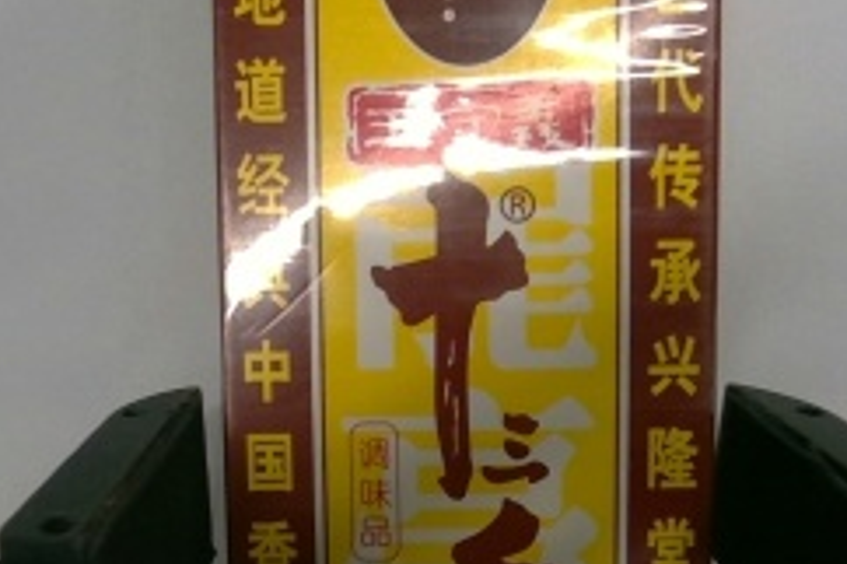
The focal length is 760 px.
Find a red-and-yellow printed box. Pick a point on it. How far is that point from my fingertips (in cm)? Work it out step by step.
Where the fingertips would meet: at (443, 442), depth ≈ 11.4 cm
Red-and-yellow printed box: at (467, 113), depth ≈ 8.7 cm
Ahead = object depth − fingertip depth = 8.7 − 11.4 = -2.7 cm
Right of the fingertips ≈ 0.1 cm
Down from the fingertips ≈ -3.9 cm
Distance = √(ahead² + right² + down²) = √((-2.7)² + 0.1² + (-3.9)²) = 4.7 cm
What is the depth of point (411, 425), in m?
0.091
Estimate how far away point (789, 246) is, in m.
0.111
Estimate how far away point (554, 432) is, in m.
0.090
